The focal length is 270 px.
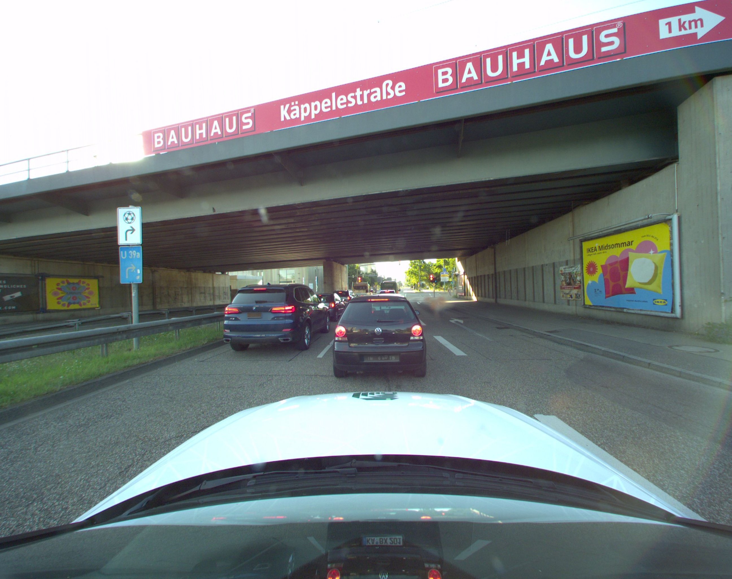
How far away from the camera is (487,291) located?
78.1 feet

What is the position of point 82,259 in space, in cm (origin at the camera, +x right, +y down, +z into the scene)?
(-2531, -244, 2400)

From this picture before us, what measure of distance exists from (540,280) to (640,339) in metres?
8.49

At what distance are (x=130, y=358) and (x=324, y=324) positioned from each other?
5.21m

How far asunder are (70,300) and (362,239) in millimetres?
24626

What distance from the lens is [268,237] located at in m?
17.2

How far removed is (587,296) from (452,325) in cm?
531

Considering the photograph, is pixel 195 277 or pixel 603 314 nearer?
pixel 603 314

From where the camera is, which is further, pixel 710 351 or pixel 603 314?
pixel 603 314

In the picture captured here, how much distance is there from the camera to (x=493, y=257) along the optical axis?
21900 mm

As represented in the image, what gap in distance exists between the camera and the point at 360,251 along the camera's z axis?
83.2ft

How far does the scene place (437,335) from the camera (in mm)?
9301

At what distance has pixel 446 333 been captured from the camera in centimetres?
960

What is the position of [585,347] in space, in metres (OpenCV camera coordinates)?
(5.32, 1.46, 6.80)

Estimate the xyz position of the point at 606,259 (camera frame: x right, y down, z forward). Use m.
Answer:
(8.42, -1.01, 9.81)

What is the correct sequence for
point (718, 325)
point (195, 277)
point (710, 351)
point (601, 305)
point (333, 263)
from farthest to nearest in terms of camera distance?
1. point (195, 277)
2. point (333, 263)
3. point (601, 305)
4. point (718, 325)
5. point (710, 351)

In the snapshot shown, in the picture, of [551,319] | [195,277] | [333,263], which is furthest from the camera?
[195,277]

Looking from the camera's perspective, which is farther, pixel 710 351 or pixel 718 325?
pixel 718 325

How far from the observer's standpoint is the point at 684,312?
729 cm

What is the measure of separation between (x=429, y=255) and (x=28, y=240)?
30490mm

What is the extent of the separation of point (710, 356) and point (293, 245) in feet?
66.5

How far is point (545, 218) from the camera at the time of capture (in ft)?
49.4

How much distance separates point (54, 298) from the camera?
70.3 ft
